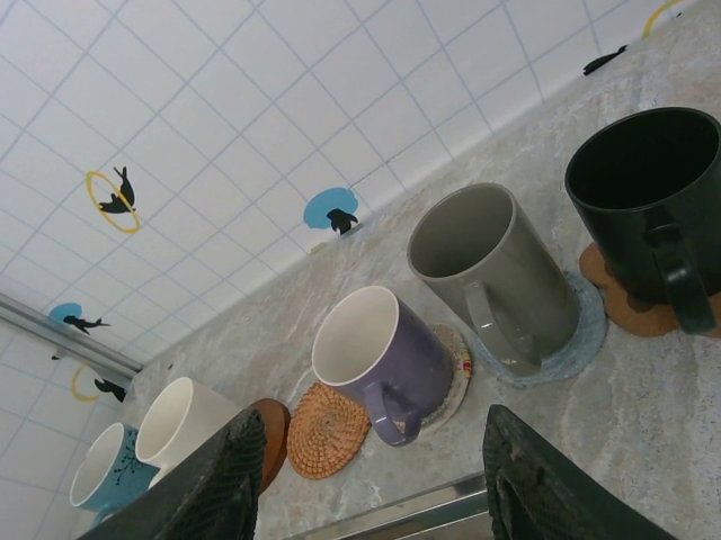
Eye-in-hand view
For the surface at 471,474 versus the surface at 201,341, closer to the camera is the surface at 471,474.
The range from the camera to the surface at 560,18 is 0.485 m.
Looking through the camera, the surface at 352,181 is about 0.625 m away.
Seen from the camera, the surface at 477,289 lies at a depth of 0.261 m.
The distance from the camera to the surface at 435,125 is 0.569 m.
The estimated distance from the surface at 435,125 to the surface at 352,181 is 0.137 m.
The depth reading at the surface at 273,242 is 0.697 m.
